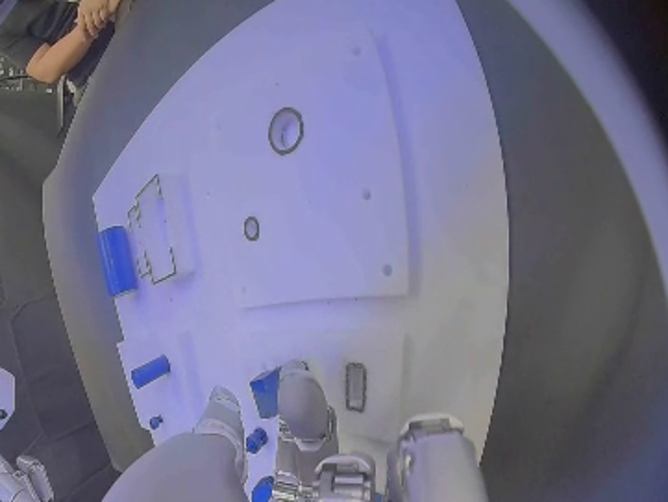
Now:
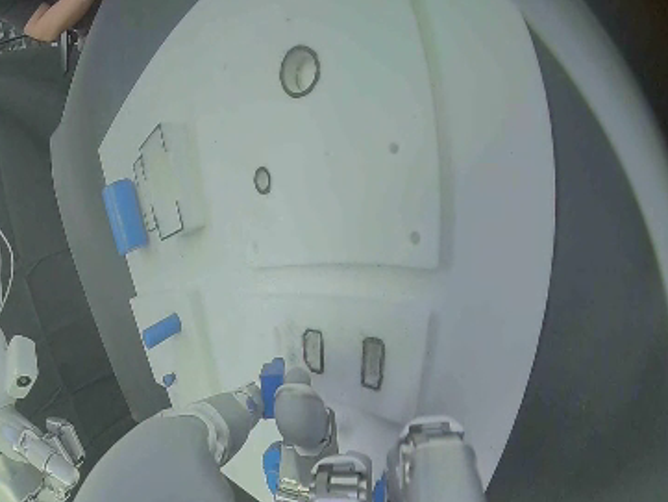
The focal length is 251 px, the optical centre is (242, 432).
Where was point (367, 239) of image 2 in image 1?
[346, 276]
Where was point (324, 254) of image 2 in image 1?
[308, 292]
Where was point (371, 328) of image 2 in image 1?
[352, 355]
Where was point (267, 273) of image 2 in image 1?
[255, 313]
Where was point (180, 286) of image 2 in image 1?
[169, 329]
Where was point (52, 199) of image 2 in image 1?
[40, 244]
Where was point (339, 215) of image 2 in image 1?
[321, 256]
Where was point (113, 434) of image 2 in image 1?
[93, 485]
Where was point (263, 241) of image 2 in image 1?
[252, 283]
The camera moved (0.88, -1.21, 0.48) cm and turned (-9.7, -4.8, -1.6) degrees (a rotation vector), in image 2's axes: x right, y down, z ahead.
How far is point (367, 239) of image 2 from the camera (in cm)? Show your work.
Match in image 1: (346, 276)
Lens distortion: too large to triangulate
Depth by eye ≈ 9.3 cm
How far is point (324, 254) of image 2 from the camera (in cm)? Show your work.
Match in image 1: (308, 292)
Lens distortion: too large to triangulate
Depth by eye ≈ 11.2 cm
